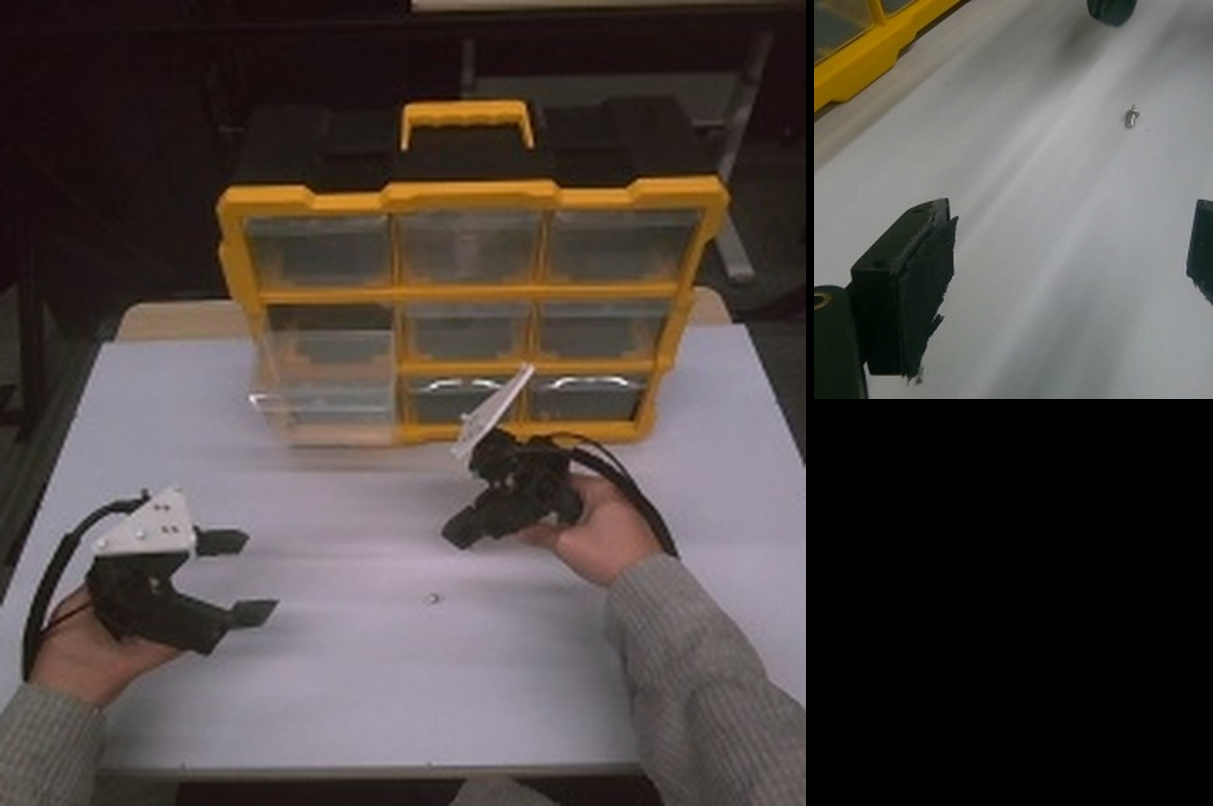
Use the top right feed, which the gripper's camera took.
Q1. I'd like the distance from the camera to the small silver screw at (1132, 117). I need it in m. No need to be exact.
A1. Roughly 0.25 m.

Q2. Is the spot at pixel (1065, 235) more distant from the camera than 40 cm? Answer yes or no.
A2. No

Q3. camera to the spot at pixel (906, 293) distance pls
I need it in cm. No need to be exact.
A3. 7 cm.

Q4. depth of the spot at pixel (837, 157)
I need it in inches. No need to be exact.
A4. I'd estimate 9 in.

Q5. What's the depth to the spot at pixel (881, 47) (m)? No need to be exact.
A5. 0.27 m.

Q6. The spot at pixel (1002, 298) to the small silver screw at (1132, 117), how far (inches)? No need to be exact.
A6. approx 6 in

